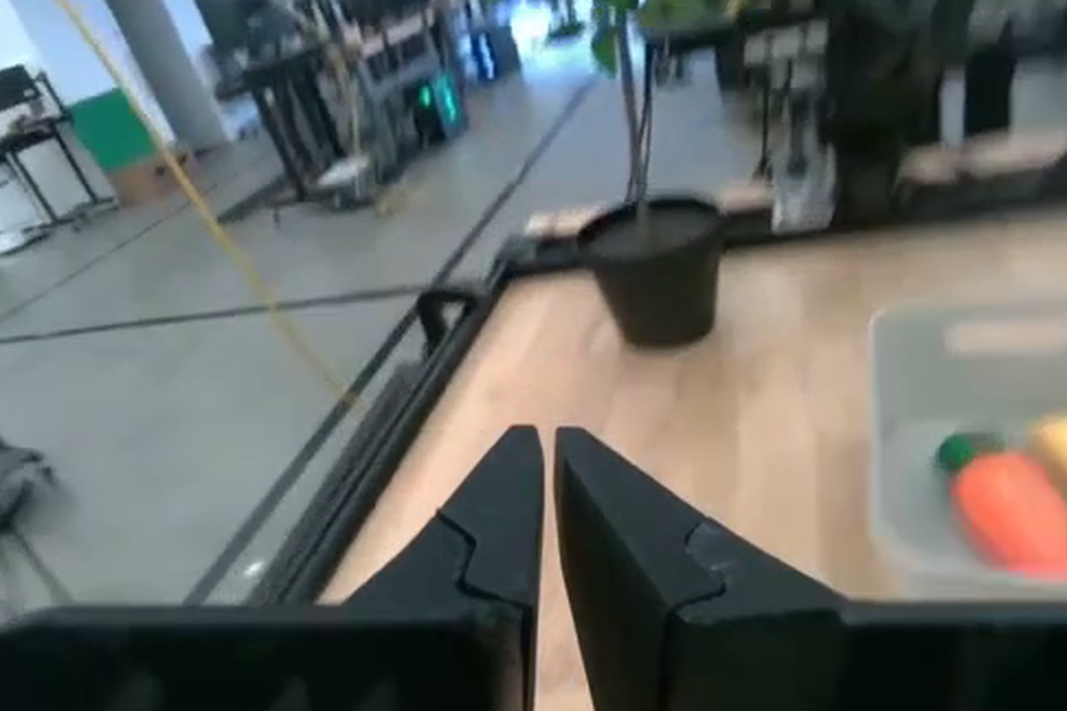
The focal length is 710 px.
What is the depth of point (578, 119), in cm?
444.2
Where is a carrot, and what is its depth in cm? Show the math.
Pixel: (1011, 505)
Edge pixels: (969, 536), (1058, 495)
Span in pixels = sqrt((1058 - 969)**2 + (536 - 495)**2) = 98 px
Real span ~ 4.3 cm
Depth = focal length * real span / span in pixels = 710 * 4.3 / 98 = 31.2 cm
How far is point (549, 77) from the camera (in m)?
5.270
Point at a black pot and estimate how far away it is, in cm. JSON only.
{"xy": [653, 266], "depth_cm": 53.1}
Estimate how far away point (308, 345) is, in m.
2.882
